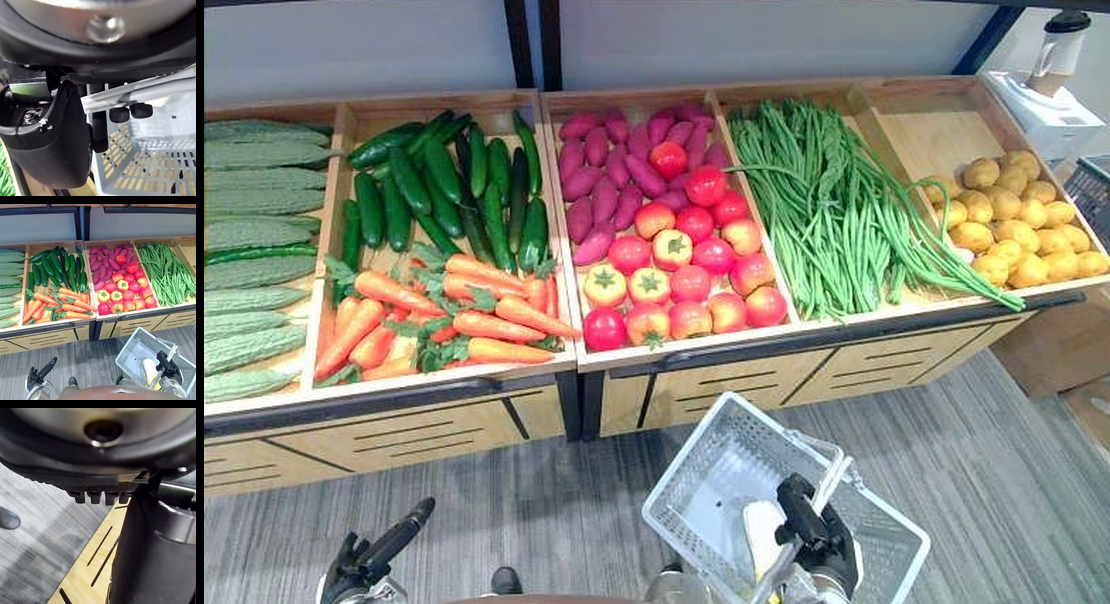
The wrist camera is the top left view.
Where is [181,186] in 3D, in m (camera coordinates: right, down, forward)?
(0.143, 0.152, 0.212)

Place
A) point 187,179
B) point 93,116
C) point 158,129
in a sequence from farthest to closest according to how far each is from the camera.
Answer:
1. point 158,129
2. point 187,179
3. point 93,116

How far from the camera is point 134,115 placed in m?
0.12

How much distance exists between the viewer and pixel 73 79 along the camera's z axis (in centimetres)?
7.9

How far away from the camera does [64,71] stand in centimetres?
6.6

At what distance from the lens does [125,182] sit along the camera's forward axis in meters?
0.25

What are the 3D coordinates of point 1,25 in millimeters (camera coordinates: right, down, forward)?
(-33, -25, 41)

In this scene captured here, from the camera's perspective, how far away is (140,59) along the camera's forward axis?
53mm

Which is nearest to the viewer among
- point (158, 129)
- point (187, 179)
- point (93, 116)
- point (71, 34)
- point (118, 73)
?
point (71, 34)

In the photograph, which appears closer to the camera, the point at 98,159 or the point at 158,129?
the point at 98,159

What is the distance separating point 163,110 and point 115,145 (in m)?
0.17

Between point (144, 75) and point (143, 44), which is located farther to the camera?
point (144, 75)

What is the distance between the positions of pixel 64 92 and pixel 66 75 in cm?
1.4

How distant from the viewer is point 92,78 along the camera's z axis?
0.08 metres

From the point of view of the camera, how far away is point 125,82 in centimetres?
9.0

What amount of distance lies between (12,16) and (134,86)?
0.268 feet

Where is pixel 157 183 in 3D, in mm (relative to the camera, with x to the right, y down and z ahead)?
(111, 161, 231)

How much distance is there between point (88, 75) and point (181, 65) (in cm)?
4.8

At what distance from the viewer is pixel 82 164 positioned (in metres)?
0.08

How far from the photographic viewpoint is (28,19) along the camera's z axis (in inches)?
1.66

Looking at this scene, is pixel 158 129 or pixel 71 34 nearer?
pixel 71 34

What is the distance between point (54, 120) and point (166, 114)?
1.187 ft
